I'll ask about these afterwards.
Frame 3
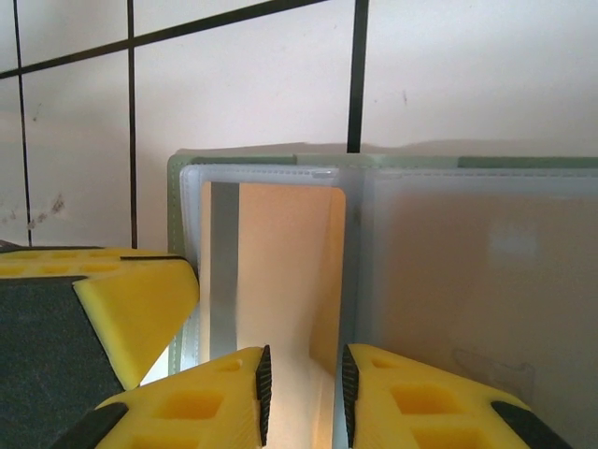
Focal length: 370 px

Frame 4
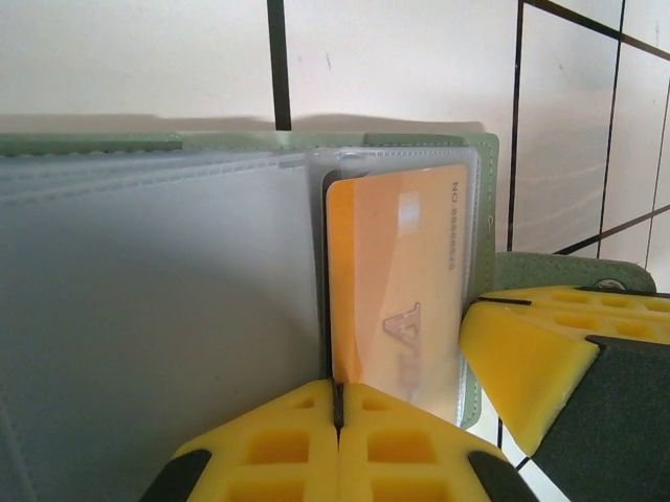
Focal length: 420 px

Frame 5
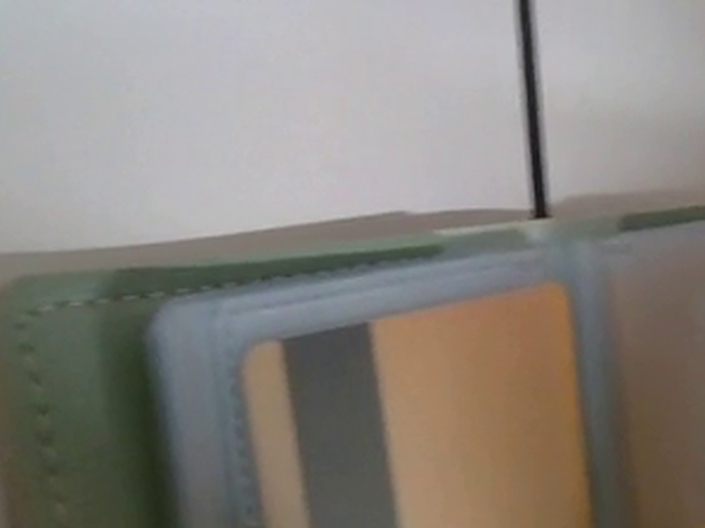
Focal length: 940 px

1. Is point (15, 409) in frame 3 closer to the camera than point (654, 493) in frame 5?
yep
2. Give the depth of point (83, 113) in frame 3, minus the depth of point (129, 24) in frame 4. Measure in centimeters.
10.3 centimeters
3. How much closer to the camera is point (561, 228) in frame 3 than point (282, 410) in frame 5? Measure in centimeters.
2.9 centimeters
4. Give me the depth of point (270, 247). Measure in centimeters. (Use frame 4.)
8.2 centimeters
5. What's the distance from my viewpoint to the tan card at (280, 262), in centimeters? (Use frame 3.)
10.8 centimeters
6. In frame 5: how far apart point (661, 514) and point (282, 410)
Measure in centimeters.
7.6 centimeters
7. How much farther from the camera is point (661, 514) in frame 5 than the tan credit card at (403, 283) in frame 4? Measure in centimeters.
4.4 centimeters
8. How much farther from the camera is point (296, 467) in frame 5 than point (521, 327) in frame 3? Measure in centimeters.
2.5 centimeters
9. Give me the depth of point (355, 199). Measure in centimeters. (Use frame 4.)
8.6 centimeters
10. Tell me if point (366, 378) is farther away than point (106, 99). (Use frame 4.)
yep
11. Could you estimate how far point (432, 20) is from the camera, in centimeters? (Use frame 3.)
8.7 centimeters
